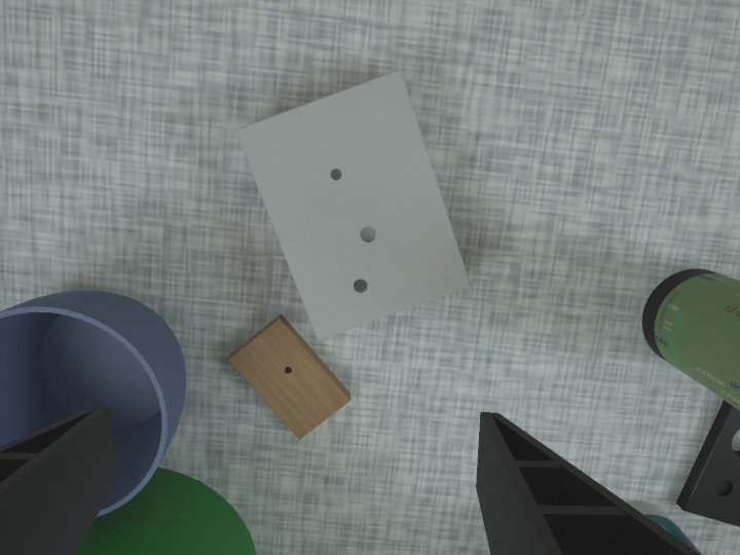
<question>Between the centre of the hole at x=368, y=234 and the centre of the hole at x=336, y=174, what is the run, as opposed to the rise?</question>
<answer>~1.3 in</answer>
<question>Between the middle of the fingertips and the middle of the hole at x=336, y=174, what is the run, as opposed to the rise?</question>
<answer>~1.5 in</answer>
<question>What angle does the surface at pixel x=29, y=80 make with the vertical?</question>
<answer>~90 deg</answer>
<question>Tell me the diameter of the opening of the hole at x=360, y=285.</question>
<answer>~0.3 in</answer>
